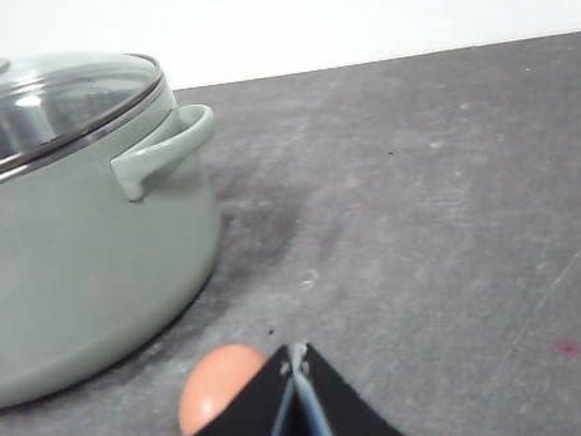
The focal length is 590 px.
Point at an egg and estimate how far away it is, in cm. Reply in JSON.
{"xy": [229, 366], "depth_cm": 27.3}
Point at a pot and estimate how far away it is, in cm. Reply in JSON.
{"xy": [43, 214], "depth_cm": 28.0}
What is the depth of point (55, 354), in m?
0.304
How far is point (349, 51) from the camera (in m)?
0.765
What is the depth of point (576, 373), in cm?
27.1
